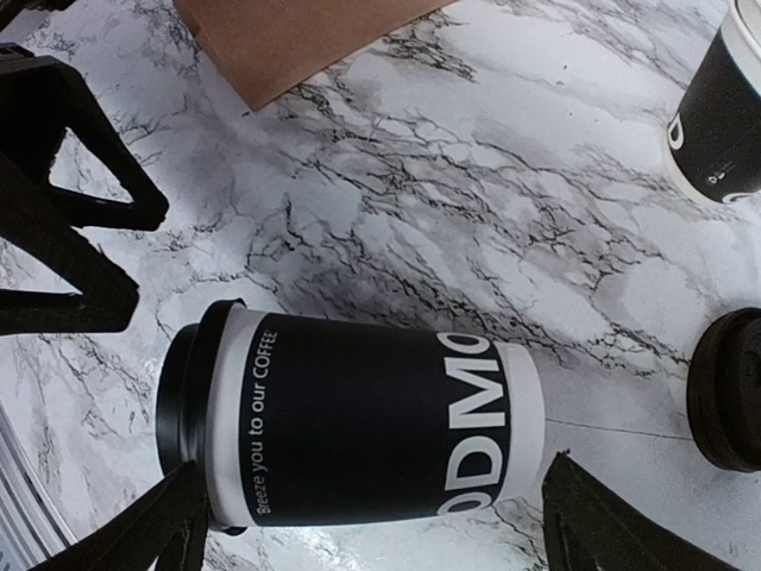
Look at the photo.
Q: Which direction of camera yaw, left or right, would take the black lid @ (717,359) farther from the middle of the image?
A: left
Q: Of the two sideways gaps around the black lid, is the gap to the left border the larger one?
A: yes
